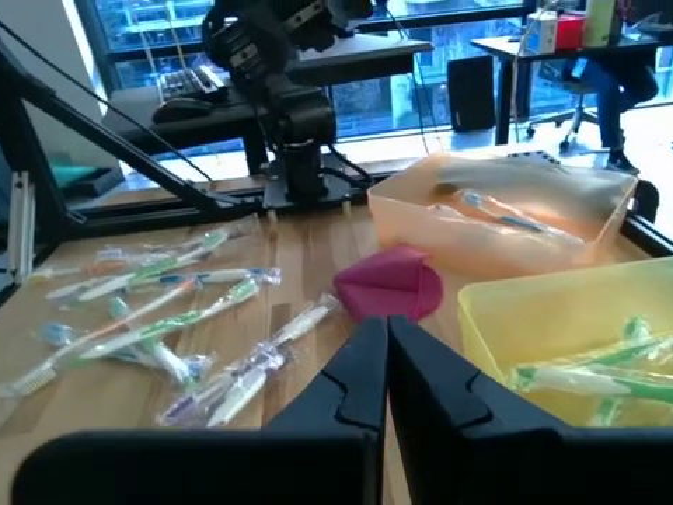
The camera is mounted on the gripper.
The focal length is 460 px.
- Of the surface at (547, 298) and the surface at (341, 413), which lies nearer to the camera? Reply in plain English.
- Of the surface at (547, 298) and the surface at (341, 413), the lower depth value goes to the surface at (341, 413).
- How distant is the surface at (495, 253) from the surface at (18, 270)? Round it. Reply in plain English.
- The real-world distance between the surface at (18, 270) and the surface at (495, 253) is approximately 57cm.
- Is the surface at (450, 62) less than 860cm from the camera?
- yes
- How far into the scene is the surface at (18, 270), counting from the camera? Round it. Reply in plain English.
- The distance between the lens and the surface at (18, 270) is 57cm.
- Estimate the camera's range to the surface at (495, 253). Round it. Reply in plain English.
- Seen from the camera, the surface at (495, 253) lies at a depth of 46cm.
